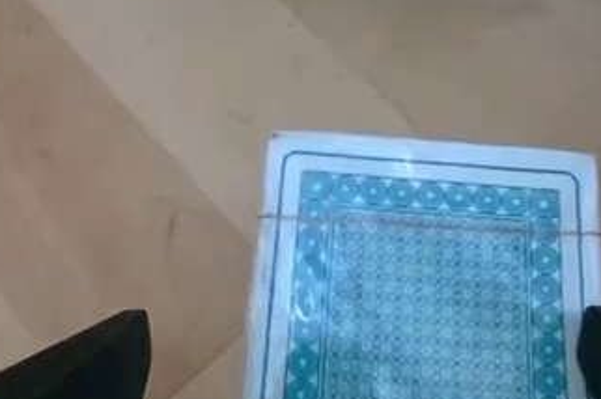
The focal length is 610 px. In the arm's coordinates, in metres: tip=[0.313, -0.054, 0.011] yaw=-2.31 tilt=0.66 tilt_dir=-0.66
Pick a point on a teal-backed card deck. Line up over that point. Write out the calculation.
Teal-backed card deck: at (424, 355)
Going straight down, the gripper lands at: (361, 340)
Error right in the image ~ 0.013 m
Error up in the image ~ -0.003 m
Image right, in the arm's axes = (cos(yaw), sin(yaw)) = (cos(-2.31), sin(-2.31)) = (-0.674, -0.739)
Image up, in the arm's axes = (-sin(yaw), cos(yaw)) = (0.739, -0.674)
Move = error right * image right + error up * image up = 0.013 * (-0.674, -0.739) + (-0.003) * (0.739, -0.674) = (-0.011, -0.008) m
Target = tip + move = (0.313, -0.054) + (-0.011, -0.008) = (0.302, -0.062) m
Distance to move = sqrt((-0.011)**2 + (-0.008)**2) = 0.014 m
Lined up already (within 0.02 m)? 0.014 < 0.02, so yes
